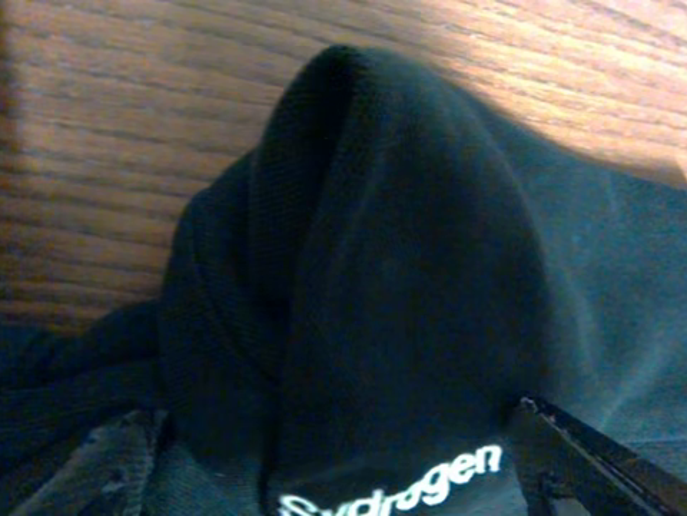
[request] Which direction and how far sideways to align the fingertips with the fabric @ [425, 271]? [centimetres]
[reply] Best guess: 2.0 cm right.
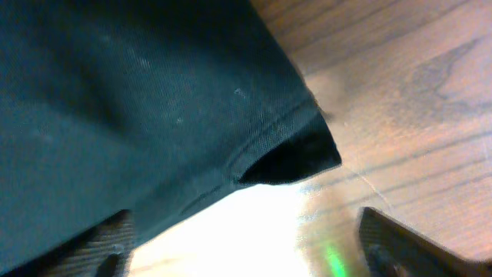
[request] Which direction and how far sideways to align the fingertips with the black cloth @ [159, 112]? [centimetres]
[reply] Best guess: 3.7 cm left.
